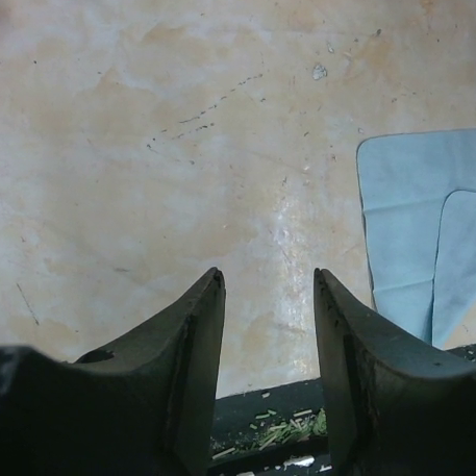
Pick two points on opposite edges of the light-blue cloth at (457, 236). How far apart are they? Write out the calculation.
True size ≈ 11.0 cm
Edges: (446, 131), (466, 309)
Apparent size = sqrt((466 - 446)^2 + (309 - 131)^2) = 179 px
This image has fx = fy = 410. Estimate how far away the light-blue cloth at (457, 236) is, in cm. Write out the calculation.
Distance = focal length * true size / apparent size = 410 * 11.0 / 179 = 25.2 cm
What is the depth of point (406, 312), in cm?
23.7
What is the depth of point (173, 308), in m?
0.104
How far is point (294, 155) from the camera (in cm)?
21.2
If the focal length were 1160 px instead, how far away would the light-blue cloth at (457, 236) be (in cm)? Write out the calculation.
Distance = focal length * true size / apparent size = 1160 * 11.0 / 179 = 71.3 cm
